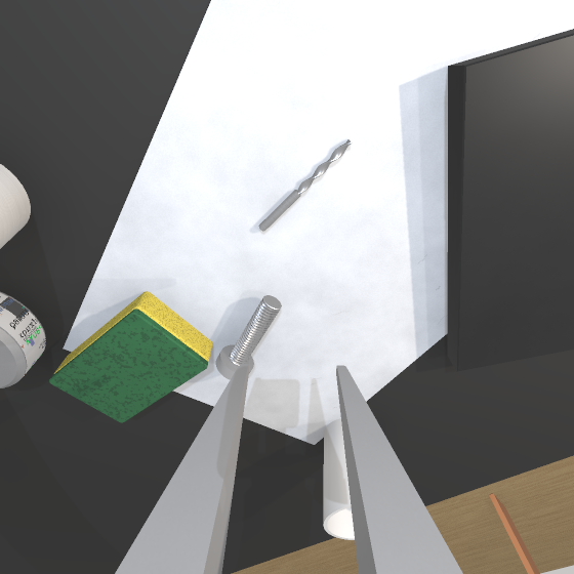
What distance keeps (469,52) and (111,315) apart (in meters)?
0.299

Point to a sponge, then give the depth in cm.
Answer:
(134,359), 25.9 cm

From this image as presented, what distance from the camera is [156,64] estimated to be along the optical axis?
0.600 ft

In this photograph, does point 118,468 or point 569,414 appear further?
point 118,468

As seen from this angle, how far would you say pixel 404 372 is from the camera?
1.047 feet

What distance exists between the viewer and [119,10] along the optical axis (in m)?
0.171

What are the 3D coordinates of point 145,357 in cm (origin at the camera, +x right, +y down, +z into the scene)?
(-10.9, 5.4, 25.9)

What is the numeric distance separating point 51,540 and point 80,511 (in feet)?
0.359

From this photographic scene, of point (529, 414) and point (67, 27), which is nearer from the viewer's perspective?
point (67, 27)

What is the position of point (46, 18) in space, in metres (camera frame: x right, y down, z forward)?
(-0.123, -0.137, 0.172)

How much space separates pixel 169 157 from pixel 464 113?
0.171 m

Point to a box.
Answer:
(511, 203)

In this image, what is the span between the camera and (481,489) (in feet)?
7.473

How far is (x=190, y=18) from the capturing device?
0.567 ft

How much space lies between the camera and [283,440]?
1.224ft

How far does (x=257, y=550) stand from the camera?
531mm

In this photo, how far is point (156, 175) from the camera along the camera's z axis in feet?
0.703

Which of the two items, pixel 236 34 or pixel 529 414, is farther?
pixel 529 414

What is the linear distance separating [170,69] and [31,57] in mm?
73

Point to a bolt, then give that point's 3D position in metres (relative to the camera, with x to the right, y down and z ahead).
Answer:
(248, 338), at (-0.030, 0.040, 0.262)
